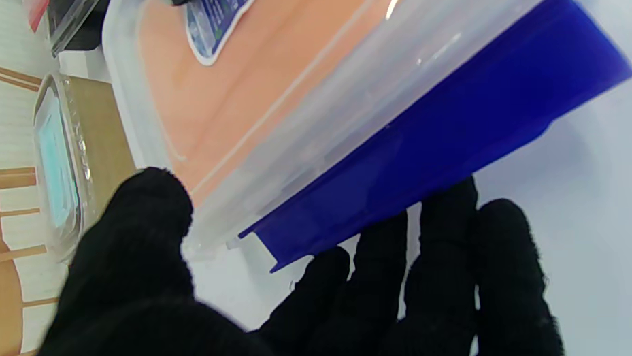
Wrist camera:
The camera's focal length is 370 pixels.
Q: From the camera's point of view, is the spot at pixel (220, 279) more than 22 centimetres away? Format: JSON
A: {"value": true}
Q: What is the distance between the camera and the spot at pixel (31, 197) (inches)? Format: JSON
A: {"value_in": 18.9}
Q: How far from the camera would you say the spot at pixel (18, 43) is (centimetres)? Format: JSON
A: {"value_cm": 53.1}
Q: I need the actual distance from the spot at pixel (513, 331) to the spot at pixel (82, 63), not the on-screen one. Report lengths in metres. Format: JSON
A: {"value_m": 0.528}
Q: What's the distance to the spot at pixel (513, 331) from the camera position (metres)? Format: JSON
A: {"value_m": 0.084}
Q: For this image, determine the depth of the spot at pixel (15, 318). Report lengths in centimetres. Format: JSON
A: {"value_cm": 43.2}
